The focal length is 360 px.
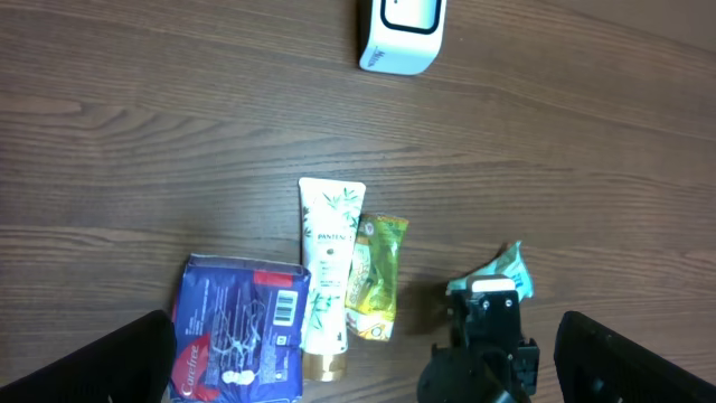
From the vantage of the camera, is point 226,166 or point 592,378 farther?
point 226,166

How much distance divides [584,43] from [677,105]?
0.746ft

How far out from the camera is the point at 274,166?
0.41 m

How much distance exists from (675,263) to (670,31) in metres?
0.41

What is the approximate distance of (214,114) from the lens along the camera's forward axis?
1.307 feet

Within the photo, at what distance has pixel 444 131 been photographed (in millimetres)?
487

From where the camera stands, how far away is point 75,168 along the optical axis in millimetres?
354

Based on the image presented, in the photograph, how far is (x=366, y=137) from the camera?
1.481 feet

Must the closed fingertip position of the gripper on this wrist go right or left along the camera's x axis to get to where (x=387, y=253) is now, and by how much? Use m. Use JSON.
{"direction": "right", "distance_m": 0.030}

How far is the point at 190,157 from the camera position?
1.272 feet

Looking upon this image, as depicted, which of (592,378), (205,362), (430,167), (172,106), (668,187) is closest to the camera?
(592,378)

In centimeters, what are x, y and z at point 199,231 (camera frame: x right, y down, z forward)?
(-17.0, 3.0, 38.4)

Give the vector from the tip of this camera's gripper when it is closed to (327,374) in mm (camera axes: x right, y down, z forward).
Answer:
(-33, 143, 276)

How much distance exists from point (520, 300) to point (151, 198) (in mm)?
465

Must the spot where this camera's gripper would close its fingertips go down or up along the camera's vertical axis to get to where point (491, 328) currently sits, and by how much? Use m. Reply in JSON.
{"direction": "down", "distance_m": 0.082}

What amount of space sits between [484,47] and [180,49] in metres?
0.40

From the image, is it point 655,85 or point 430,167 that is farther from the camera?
point 655,85

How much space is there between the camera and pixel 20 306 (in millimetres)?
332

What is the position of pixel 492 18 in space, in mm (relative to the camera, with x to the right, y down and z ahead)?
(194, -269, 528)

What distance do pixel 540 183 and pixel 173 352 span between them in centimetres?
54.2

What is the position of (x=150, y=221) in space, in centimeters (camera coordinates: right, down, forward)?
(-21.5, 1.9, 37.1)

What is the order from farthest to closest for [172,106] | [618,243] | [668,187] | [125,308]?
[668,187] > [618,243] > [172,106] > [125,308]

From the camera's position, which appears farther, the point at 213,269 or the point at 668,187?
the point at 668,187

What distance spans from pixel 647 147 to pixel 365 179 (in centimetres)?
51.0

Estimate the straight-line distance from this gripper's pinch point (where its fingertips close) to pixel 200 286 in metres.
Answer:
0.28

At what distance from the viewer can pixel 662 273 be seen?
23.41 inches

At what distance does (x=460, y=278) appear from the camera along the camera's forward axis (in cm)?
47.5
